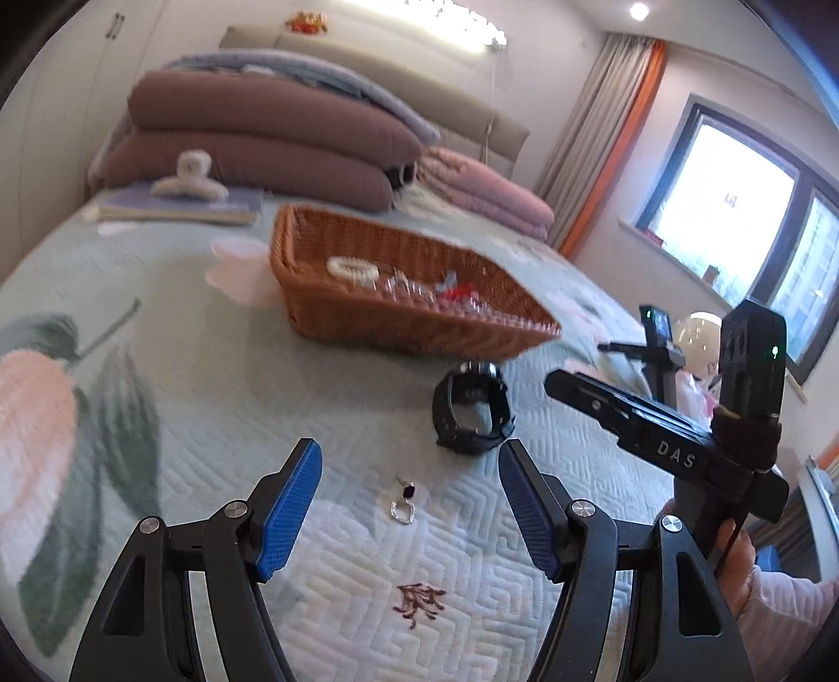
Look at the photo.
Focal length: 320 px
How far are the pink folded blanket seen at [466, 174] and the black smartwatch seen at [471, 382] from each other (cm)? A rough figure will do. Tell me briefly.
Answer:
Roughly 124 cm.
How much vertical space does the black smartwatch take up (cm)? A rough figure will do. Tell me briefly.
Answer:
It's 4 cm tall.
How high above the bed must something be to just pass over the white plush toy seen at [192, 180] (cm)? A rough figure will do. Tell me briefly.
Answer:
It reaches 8 cm.
